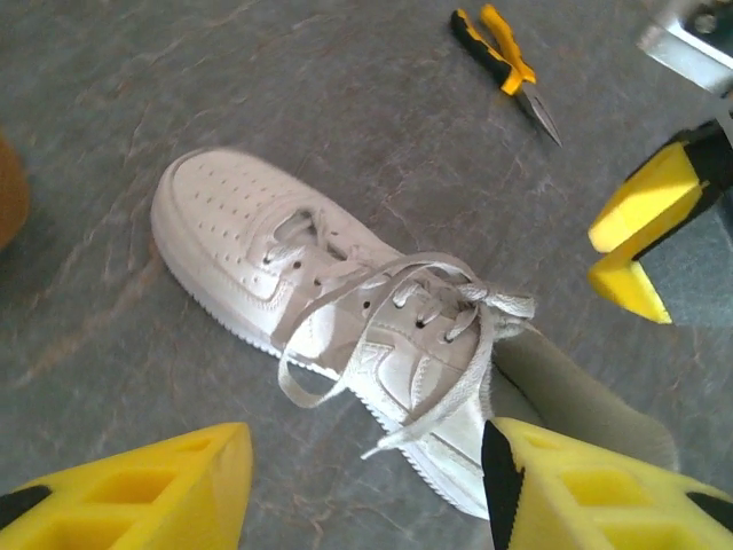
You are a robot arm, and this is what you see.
**Question:** Under the convention that brightness falls off with distance from the lens in a depth image, which object shows up more dimly, the shoe at (403, 329) or the pliers at (507, 68)?
A) the pliers B) the shoe
**Answer:** A)

**Question:** With a depth crop keeping only points farther than some threshold, which of the pliers at (507, 68) or the shoe at (403, 329) could be kept while the other is removed?
A) the shoe B) the pliers
**Answer:** B)

**Question:** Which direction in the camera image, left or right, would you advise sending the gripper so it ends up nearer the pliers at (507, 68)?
A) right B) left
**Answer:** A)

